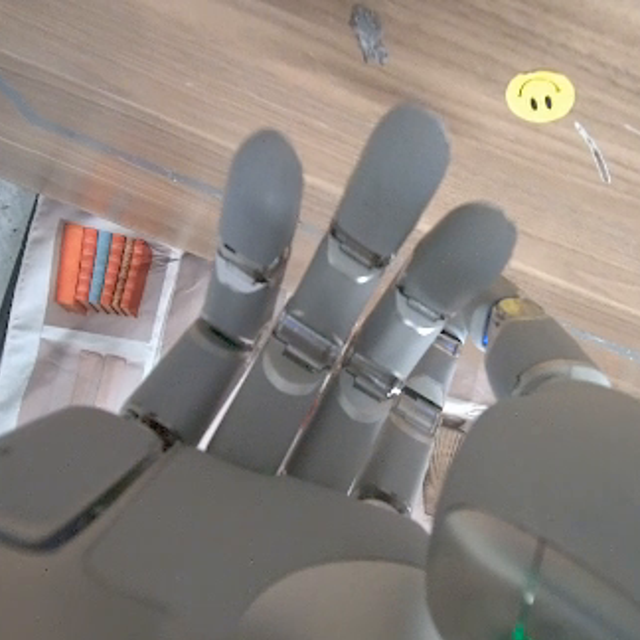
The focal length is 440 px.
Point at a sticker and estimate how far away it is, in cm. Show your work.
Pixel: (540, 95)
Edge pixels: (506, 96), (575, 96)
Size in the image = 575 - 506 = 69 px
Actual size ≈ 2.5 cm
Depth = focal length × actual size / size in the image = 440 × 2.5 / 69 = 15.9 cm
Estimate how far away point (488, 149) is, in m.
0.205
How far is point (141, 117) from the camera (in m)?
0.292
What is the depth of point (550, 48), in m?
0.148
